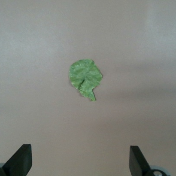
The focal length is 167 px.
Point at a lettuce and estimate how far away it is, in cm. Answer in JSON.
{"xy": [85, 76], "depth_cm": 57.1}
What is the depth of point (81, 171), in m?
0.644
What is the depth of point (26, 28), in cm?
54.1
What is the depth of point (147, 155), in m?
0.637
